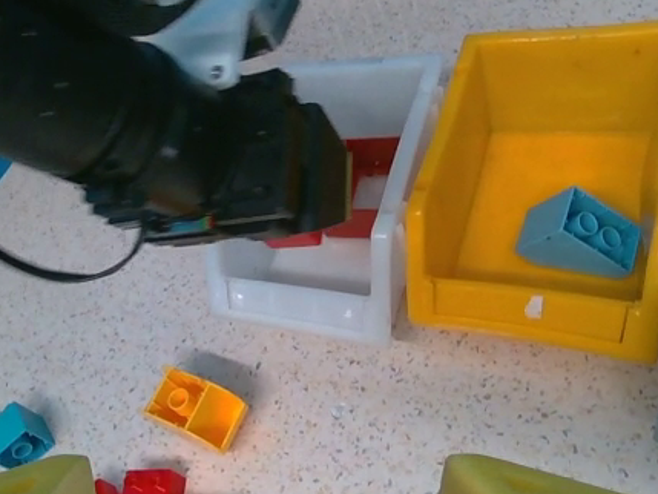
- Judging by the camera image, is 'the gripper is not to the right of the blue brick @ 572,232' false or true?
A: false
B: true
- B
- Which direction in the camera image, right or left, would you advise sending the gripper so it ends up nearer the blue brick @ 572,232?
A: right
B: left
- A
